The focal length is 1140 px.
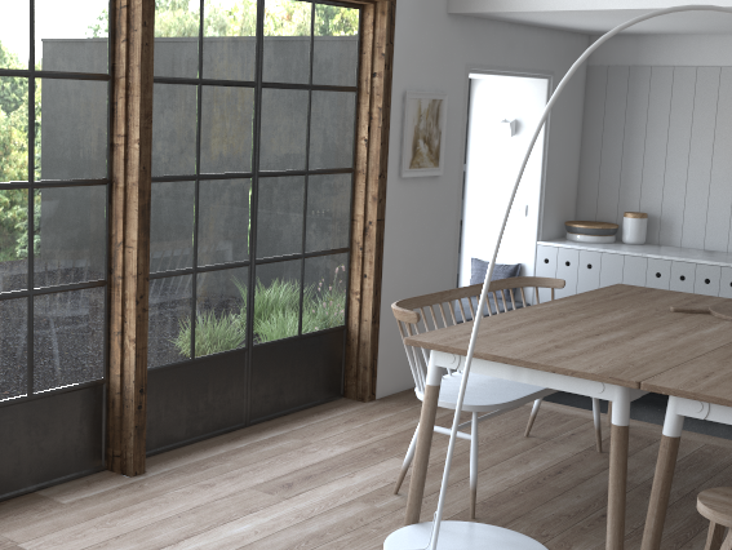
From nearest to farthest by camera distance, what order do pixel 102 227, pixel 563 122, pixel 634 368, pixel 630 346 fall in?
pixel 634 368 < pixel 630 346 < pixel 102 227 < pixel 563 122

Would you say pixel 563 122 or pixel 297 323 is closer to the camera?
pixel 297 323

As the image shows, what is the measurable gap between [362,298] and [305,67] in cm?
132

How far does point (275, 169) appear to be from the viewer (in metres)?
5.65

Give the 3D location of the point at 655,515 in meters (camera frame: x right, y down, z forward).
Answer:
(0.97, 0.81, 3.95)

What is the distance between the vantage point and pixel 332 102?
596 centimetres

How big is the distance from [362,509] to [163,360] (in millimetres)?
1177

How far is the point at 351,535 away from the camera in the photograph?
4.38 metres

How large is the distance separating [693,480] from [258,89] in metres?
2.71

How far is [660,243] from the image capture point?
7.90 metres

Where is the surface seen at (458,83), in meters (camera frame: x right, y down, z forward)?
(0.53, -1.12, 6.70)

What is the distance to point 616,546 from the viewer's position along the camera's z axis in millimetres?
4030

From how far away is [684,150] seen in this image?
7.75 metres

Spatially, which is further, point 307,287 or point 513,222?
point 513,222

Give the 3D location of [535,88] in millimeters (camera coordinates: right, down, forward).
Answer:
(1113, -1243, 7700)

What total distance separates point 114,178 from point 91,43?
569 millimetres

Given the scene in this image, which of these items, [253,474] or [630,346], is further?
[253,474]

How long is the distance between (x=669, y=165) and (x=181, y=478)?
436cm

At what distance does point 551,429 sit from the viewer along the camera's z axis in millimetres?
5997

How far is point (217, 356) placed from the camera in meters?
5.46

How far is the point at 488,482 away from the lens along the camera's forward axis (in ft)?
16.7

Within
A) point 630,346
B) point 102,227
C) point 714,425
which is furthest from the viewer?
point 714,425

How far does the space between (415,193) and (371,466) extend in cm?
184
